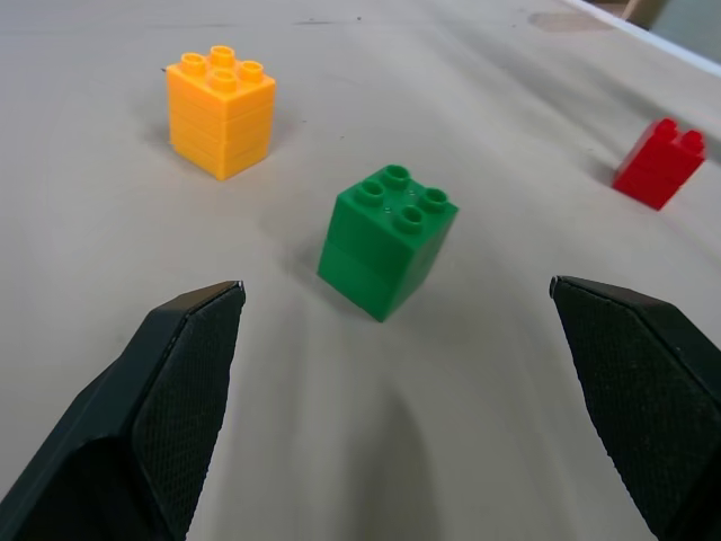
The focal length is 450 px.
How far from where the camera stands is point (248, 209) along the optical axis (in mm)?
183

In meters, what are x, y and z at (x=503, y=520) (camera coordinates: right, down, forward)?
(0.038, 0.067, 0.118)

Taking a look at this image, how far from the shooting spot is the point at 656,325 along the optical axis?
7.1cm

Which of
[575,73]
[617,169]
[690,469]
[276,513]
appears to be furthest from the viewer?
[575,73]

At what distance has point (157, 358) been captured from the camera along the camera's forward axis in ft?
0.210

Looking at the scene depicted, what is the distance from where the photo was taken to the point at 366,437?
12.6 centimetres

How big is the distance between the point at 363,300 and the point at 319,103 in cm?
14.7

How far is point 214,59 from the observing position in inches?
6.93

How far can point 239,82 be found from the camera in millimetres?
175

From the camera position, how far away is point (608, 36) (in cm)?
54.1

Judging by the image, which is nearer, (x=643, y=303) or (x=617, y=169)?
(x=643, y=303)

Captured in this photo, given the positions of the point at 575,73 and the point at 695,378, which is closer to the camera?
the point at 695,378

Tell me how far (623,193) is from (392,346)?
0.199 meters

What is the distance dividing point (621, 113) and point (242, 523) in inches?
15.89

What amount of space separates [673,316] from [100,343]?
5.43 inches

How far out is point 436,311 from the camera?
0.167 m

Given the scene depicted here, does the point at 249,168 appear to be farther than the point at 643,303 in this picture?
Yes

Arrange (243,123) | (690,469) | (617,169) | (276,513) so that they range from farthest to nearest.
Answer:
1. (617,169)
2. (243,123)
3. (276,513)
4. (690,469)

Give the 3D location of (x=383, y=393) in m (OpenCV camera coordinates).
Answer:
(0.007, 0.038, 0.138)

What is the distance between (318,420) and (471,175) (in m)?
0.165

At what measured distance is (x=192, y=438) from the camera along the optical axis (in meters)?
0.070

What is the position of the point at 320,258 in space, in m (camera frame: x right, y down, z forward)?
(-0.014, -0.005, 0.158)

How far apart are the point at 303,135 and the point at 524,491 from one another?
0.183 m
